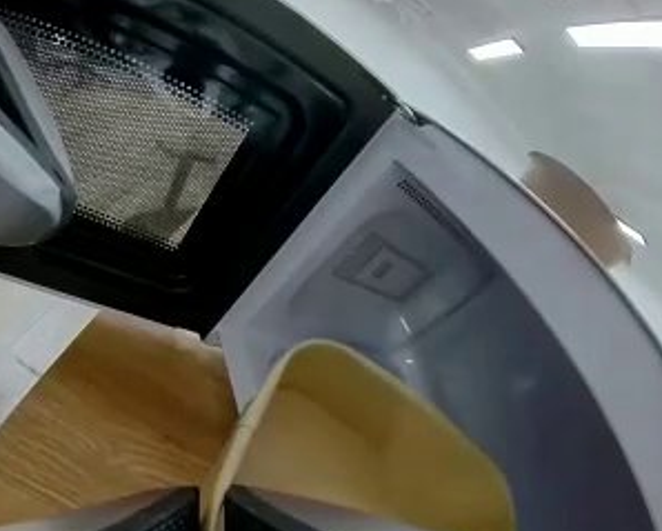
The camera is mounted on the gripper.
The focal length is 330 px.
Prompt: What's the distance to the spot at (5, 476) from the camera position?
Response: Its depth is about 10.1 centimetres.

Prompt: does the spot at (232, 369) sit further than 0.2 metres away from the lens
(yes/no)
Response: yes

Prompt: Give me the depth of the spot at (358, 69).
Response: The camera is 18.1 centimetres from the spot at (358, 69).

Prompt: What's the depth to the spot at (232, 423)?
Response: 24.8 centimetres.

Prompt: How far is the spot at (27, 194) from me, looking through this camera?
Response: Depth: 5.9 centimetres.

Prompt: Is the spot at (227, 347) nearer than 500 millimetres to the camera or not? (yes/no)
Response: yes

